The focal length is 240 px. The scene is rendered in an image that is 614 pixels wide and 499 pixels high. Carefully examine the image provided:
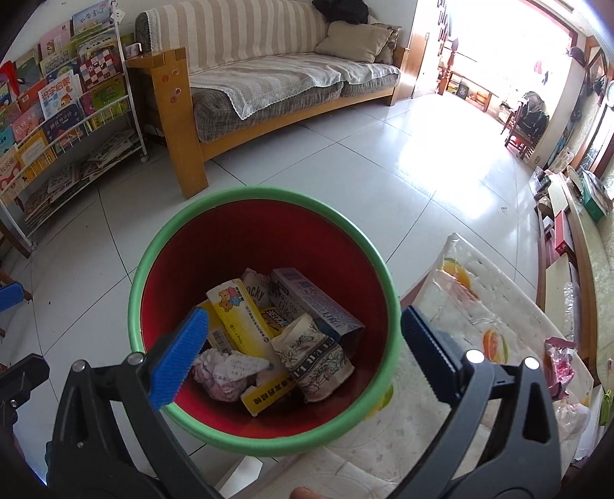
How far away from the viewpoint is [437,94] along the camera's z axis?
263.4 cm

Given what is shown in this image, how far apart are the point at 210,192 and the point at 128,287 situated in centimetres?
50.2

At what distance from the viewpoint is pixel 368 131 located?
1366 millimetres

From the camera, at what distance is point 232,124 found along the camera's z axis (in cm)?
76.7

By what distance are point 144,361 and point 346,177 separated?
1057 millimetres

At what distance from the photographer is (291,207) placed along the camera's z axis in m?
0.249

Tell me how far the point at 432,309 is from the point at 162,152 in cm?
138.6

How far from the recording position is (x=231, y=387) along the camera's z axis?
0.185m

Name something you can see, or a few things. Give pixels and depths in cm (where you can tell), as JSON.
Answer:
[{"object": "pink wrapper", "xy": [560, 357]}, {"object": "purple-grey box", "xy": [307, 299], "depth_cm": 25.8}, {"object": "crumpled patterned paper cup", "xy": [311, 357], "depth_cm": 20.6}, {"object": "fruit-print cloth", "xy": [480, 323], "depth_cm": 20.6}, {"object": "yellow carton", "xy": [246, 326], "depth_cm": 23.6}]

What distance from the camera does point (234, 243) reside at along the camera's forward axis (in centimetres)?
28.2

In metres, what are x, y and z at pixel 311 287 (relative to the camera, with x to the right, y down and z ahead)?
(0.007, 0.057, 0.289)

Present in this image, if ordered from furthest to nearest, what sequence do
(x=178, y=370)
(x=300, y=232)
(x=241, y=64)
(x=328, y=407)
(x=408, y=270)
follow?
(x=241, y=64), (x=408, y=270), (x=300, y=232), (x=328, y=407), (x=178, y=370)

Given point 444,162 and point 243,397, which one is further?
point 444,162

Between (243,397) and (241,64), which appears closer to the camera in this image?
(243,397)

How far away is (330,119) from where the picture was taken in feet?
4.598

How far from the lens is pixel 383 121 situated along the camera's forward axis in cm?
151.7

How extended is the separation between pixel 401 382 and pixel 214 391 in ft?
0.575

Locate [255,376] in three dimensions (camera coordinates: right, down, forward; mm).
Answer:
(-51, 138, 209)
